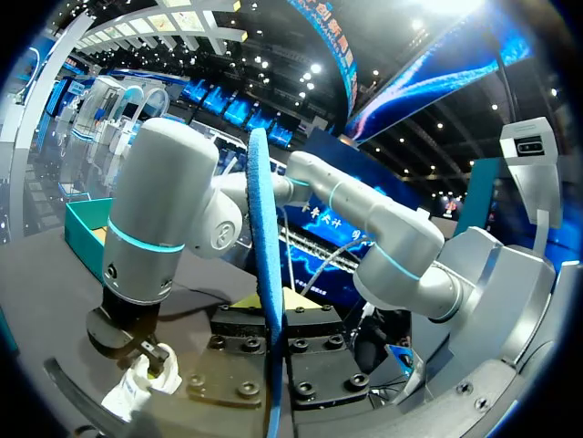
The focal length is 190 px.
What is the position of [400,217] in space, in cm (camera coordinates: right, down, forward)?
(19.6, -0.1, 28.7)

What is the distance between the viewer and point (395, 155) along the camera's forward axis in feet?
19.96

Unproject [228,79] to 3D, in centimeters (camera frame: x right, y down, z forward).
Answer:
(-212.5, -516.8, 562.5)

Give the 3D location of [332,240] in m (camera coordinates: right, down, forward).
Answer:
(0.618, 0.284, 2.434)

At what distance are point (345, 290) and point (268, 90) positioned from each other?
22.169 feet

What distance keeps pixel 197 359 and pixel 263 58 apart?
629.9 centimetres

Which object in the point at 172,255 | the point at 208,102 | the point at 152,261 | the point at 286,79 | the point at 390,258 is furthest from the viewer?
the point at 208,102

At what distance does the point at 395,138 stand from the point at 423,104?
8.298 feet

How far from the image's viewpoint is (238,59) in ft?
14.82

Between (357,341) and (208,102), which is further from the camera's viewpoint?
(208,102)

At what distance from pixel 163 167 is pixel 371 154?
24.706ft

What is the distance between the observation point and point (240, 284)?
0.86 metres

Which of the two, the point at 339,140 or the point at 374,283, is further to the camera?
the point at 339,140

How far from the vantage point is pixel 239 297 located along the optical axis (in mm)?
757

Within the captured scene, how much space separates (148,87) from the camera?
11.190ft

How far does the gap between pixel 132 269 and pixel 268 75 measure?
21.702ft

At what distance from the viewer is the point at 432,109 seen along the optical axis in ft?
10.77

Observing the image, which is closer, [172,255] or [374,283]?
[172,255]

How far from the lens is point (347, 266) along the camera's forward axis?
2.56 metres

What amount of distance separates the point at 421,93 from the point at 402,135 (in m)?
2.48

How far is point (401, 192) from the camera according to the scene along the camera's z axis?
2237 mm

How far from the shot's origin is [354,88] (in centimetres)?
388.4

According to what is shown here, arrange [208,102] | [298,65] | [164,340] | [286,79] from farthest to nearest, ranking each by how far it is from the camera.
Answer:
[208,102] > [286,79] > [298,65] > [164,340]
